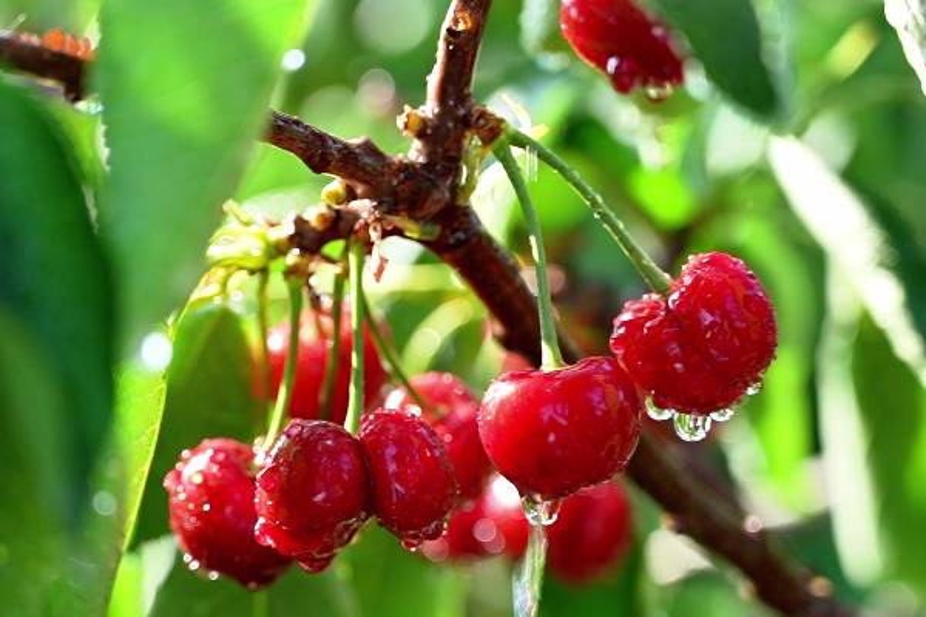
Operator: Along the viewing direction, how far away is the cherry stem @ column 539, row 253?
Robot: 22.7 cm
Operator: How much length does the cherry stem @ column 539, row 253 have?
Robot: 3.5 cm
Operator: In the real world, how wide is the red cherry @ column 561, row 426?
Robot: 2.3 cm
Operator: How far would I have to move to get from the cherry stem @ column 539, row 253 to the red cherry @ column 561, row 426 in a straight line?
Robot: 2.7 cm
